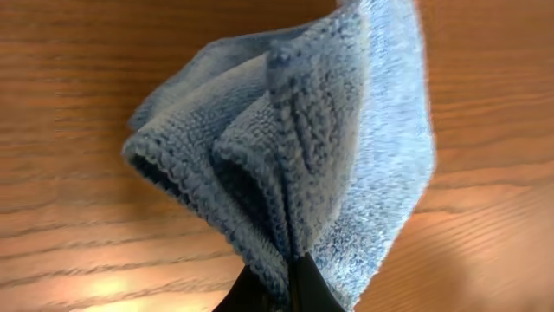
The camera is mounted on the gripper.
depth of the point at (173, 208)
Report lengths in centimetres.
roughly 14.2cm
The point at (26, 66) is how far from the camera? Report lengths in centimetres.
roughly 11.6cm
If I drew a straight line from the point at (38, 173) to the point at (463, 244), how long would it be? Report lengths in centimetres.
roughly 28.8cm
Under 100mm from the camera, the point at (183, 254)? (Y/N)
N
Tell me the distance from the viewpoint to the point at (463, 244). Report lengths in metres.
roughly 0.231m
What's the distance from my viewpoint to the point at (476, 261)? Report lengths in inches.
roughly 9.4in
